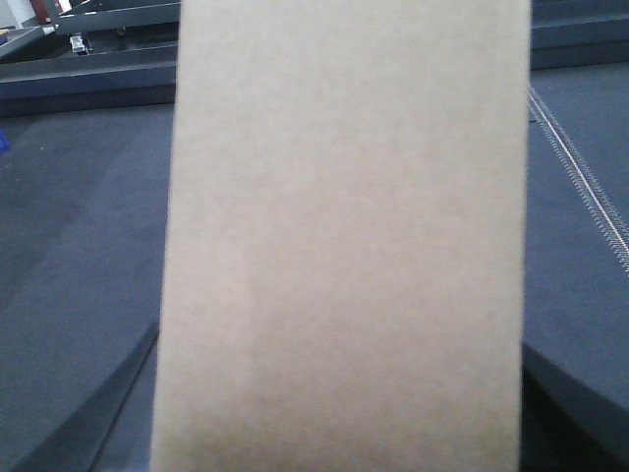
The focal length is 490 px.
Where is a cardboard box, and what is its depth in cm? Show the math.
Position in the image: (343, 236)
Edge pixels: (167, 231), (523, 240)
Size in the image = sqrt((523 - 167)**2 + (240 - 231)**2) = 356 px
Physical size ~ 5.7 cm
Distance = focal length * physical size / size in the image = 490 * 5.7 / 356 = 7.8 cm
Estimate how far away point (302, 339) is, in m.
0.077
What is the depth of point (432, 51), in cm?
7.7
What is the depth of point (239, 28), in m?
0.079
